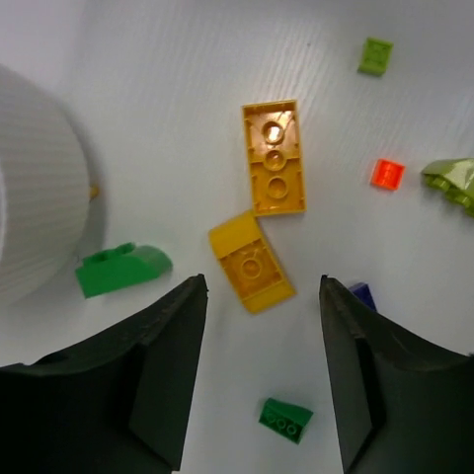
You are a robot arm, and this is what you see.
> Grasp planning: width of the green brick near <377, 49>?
1.5 centimetres
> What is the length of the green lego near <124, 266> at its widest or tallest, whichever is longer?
5.2 centimetres
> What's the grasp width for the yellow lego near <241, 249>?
3.1 centimetres
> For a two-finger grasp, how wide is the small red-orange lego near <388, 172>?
1.7 centimetres
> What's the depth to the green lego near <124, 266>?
22.7 centimetres
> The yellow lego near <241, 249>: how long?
5.8 centimetres
